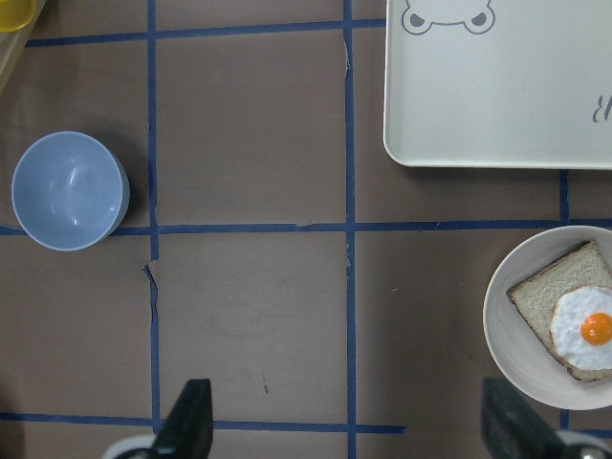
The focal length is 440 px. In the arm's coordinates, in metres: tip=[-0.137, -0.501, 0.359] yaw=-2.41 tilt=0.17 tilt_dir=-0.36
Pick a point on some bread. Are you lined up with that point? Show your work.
Bread: pixel (583, 267)
Where the gripper would land: (348, 292)
Offset right in the picture ≈ 0.256 m
Offset up in the picture ≈ 0.025 m
Picture right, in the arm's axes = (cos(yaw), sin(yaw)) = (cos(-2.41), sin(-2.41)) = (-0.744, -0.668)
Picture up, in the arm's axes = (-sin(yaw), cos(yaw)) = (0.668, -0.744)
Move = offset right * picture right + offset up * picture up = 0.256 * (-0.744, -0.668) + 0.025 * (0.668, -0.744) = (-0.174, -0.190) m
Target = tip + move = (-0.137, -0.501) + (-0.174, -0.190) = (-0.311, -0.691) m
Distance to move = sqrt((-0.174)^2 + (-0.190)^2) = 0.258 m
Lined up (within 0.02 m)? 0.258 >= 0.02, so no
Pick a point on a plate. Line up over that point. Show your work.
Plate: pixel (521, 358)
Where the gripper would land: (348, 292)
Offset right in the picture ≈ 0.194 m
Offset up in the picture ≈ -0.077 m
Picture right, in the arm's axes = (cos(yaw), sin(yaw)) = (cos(-2.41), sin(-2.41)) = (-0.744, -0.668)
Picture up, in the arm's axes = (-sin(yaw), cos(yaw)) = (0.668, -0.744)
Move = offset right * picture right + offset up * picture up = 0.194 * (-0.744, -0.668) + (-0.077) * (0.668, -0.744) = (-0.196, -0.072) m
Target = tip + move = (-0.137, -0.501) + (-0.196, -0.072) = (-0.333, -0.573) m
Distance to move = sqrt((-0.196)^2 + (-0.072)^2) = 0.209 m
Lined up to begin with (within 0.02 m)? 0.209 >= 0.02, so no
